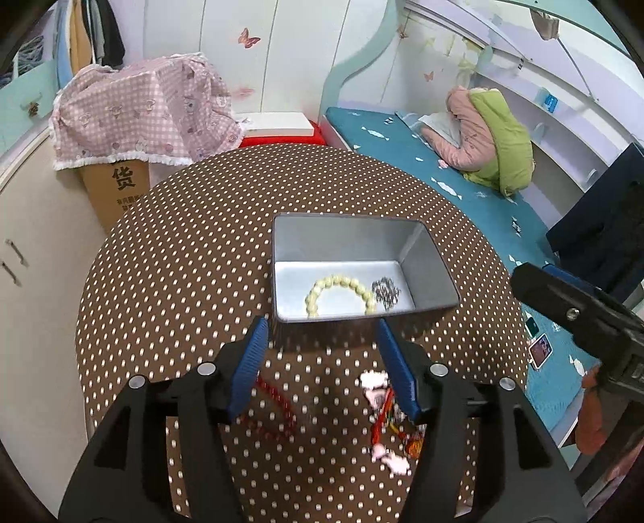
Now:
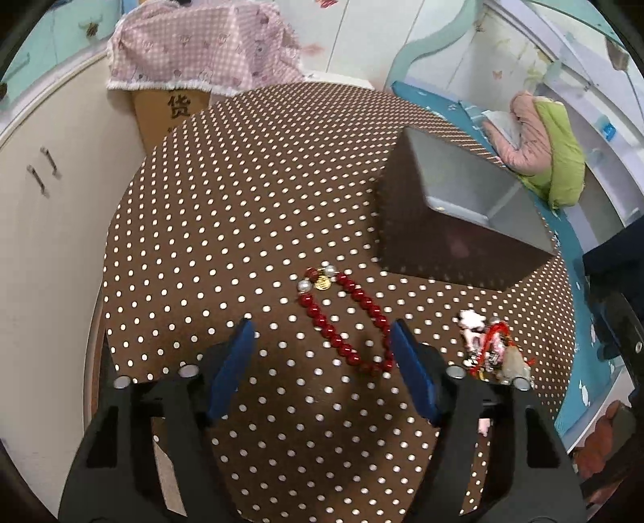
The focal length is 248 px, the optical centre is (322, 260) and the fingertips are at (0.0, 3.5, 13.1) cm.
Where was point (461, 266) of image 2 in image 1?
[361, 331]
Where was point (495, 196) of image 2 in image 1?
[400, 241]
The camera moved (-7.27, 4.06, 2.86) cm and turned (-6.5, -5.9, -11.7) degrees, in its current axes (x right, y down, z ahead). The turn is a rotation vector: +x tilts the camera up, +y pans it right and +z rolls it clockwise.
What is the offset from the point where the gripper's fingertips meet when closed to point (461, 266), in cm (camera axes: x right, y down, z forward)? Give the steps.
In image 1: (361, 331)
Lens distortion: too large to triangulate
Depth ≈ 16.1 cm
Right of the camera ≈ 10.2 cm
Down from the camera ≈ 0.4 cm
Offset = (right, down, depth) - fingertips = (10.2, 0.4, 16.1) - (0.0, 3.5, 13.1) = (10.2, -3.1, 3.0) cm
Between the fingers? no
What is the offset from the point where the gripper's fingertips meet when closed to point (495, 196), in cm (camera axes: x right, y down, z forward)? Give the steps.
In image 1: (400, 241)
Lens distortion: too large to triangulate
Depth ≈ 20.4 cm
Right of the camera ≈ 17.9 cm
Down from the camera ≈ -6.6 cm
Offset = (right, down, depth) - fingertips = (17.9, -6.6, 20.4) - (0.0, 3.5, 13.1) = (17.9, -10.1, 7.3) cm
Between the fingers? no
